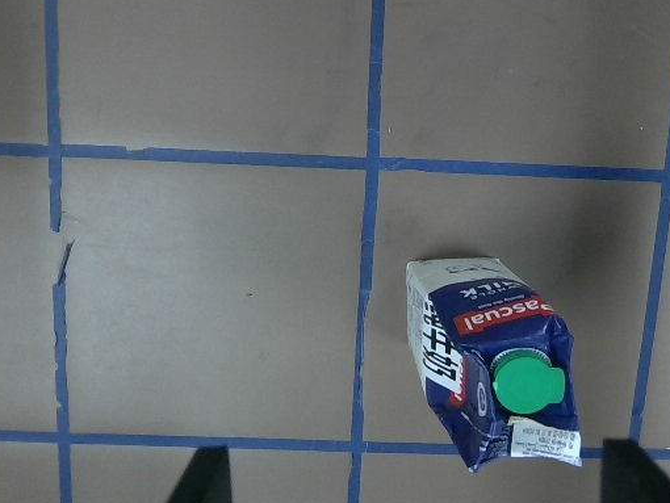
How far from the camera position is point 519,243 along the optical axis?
1.596 feet

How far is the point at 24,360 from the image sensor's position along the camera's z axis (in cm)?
51.1

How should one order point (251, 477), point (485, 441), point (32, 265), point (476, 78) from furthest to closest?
point (251, 477)
point (32, 265)
point (476, 78)
point (485, 441)

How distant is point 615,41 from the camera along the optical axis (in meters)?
0.45

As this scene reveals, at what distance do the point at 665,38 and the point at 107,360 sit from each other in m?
0.51

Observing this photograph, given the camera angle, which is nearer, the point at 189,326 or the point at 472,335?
the point at 472,335

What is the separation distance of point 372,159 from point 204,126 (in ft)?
0.43

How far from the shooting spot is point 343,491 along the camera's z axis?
0.53 meters

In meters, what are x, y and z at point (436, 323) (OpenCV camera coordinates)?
(0.061, 0.043, 0.362)

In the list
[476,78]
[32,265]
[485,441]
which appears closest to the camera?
[485,441]

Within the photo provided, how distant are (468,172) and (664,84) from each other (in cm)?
16.6

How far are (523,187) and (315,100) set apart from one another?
0.580 feet

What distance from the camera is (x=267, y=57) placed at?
1.515 feet

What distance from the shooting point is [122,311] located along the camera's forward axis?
1.648 feet

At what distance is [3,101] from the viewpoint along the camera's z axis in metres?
0.47

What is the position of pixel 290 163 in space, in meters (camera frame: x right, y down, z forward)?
(-0.034, -0.069, 0.477)

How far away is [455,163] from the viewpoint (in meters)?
0.47

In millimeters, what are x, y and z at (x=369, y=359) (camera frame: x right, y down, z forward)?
(29, 89, 507)

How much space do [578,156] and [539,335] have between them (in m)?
0.22

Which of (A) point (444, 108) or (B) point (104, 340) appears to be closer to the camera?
(A) point (444, 108)

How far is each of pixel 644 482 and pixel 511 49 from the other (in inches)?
15.66

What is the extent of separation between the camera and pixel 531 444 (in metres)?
0.31
